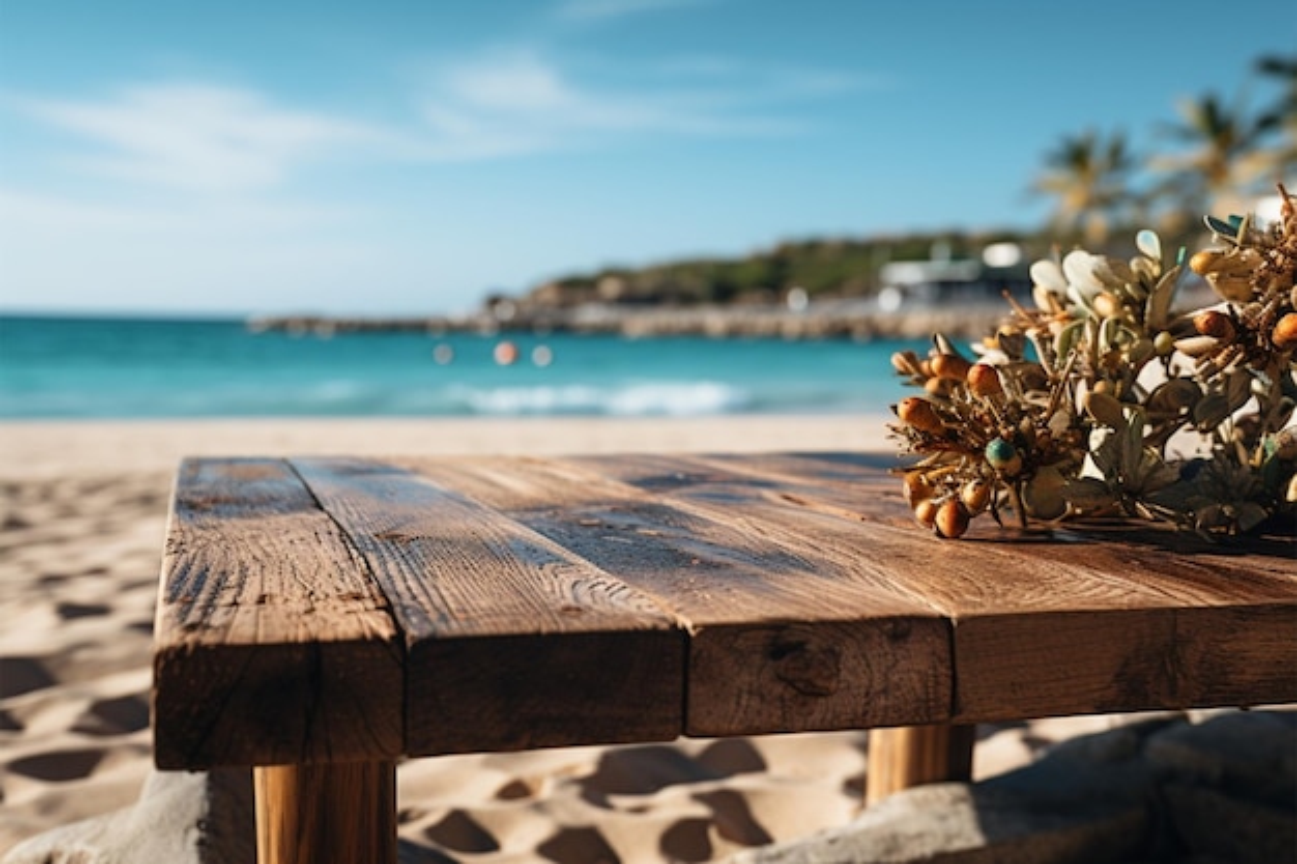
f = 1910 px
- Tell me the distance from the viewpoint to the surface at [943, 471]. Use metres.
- 1.167 meters.
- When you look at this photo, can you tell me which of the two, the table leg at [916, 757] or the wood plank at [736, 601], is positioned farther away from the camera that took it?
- The table leg.
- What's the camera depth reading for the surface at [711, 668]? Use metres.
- 0.960 meters.
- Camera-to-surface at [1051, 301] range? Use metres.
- 1.283 meters.
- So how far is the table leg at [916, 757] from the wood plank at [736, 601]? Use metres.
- 0.555 meters.
